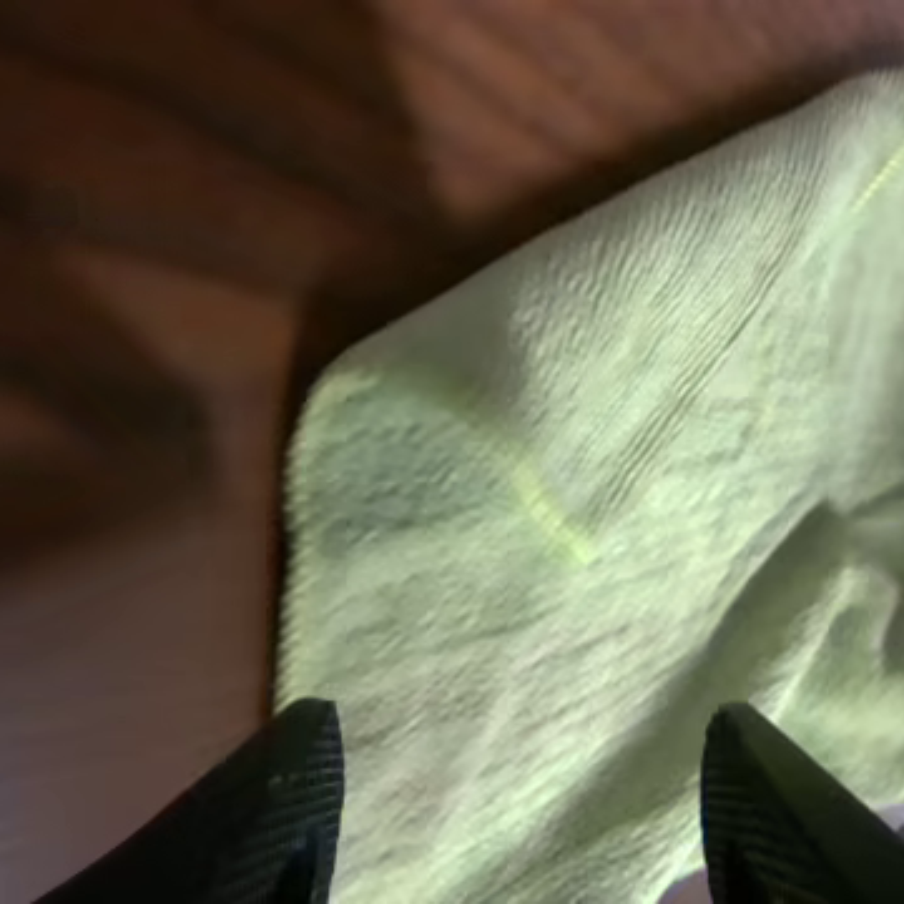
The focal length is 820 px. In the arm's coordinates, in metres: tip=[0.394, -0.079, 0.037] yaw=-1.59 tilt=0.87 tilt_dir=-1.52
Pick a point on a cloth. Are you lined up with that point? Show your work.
Cloth: pixel (621, 500)
Where the gripper would land if lowered straight down: (270, 596)
Error right in the image ≈ 0.064 m
Error up in the image ≈ -0.001 m
Image right, in the arm's axes = (cos(yaw), sin(yaw)) = (cos(-1.59), sin(-1.59)) = (-0.019, -1.000)
Image up, in the arm's axes = (-sin(yaw), cos(yaw)) = (1.000, -0.019)
Move = error right × image right + error up × image up = 0.064 × (-0.019, -1.000) + (-0.001) × (1.000, -0.019) = (-0.002, -0.064) m
Target = tip + move = (0.394, -0.079) + (-0.002, -0.064) = (0.392, -0.143) m
Length of the move = √((-0.002)² + (-0.064)²) = 0.064 m
Lined up (within 0.02 m)? 0.064 ≥ 0.02, so no
